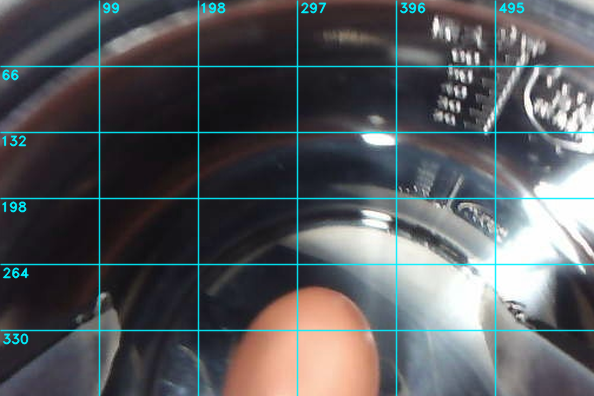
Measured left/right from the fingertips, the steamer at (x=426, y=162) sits 3.9cm right.
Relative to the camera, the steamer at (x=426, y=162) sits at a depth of 16.9cm.
